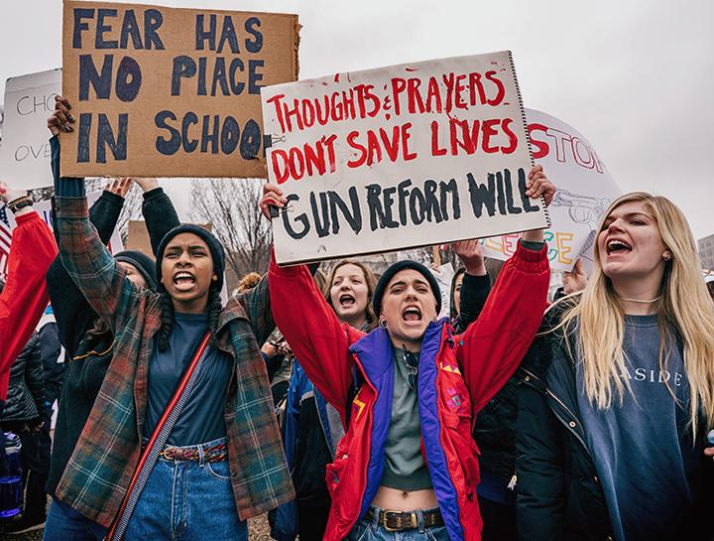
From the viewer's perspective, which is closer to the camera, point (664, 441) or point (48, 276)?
point (664, 441)

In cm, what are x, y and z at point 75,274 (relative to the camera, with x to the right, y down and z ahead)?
(-121, 2, 240)

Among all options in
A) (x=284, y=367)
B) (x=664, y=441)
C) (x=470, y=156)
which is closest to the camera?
(x=664, y=441)

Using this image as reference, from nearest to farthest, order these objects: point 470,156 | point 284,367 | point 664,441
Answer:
point 664,441 → point 470,156 → point 284,367

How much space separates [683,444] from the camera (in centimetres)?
201

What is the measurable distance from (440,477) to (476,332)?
0.62 metres

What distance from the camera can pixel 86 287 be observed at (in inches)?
95.3

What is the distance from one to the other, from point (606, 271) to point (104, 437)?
2.17m

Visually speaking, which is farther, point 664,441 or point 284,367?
point 284,367

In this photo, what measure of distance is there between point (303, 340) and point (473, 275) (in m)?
1.05

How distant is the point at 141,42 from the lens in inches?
108

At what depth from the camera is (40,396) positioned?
201 inches

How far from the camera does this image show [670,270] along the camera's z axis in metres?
2.36

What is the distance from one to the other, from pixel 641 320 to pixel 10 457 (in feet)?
17.9

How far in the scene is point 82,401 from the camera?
99.3 inches

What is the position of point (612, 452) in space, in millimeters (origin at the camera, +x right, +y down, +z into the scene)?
(952, 677, 2078)

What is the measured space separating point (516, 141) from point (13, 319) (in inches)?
104

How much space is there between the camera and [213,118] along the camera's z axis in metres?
2.75

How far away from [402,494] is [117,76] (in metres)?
2.32

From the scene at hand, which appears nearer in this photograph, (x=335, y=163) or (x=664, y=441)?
(x=664, y=441)

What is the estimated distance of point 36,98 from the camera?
12.9 feet

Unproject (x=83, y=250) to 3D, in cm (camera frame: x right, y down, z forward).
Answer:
(-117, -8, 238)

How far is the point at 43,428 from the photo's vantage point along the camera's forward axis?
17.4 feet
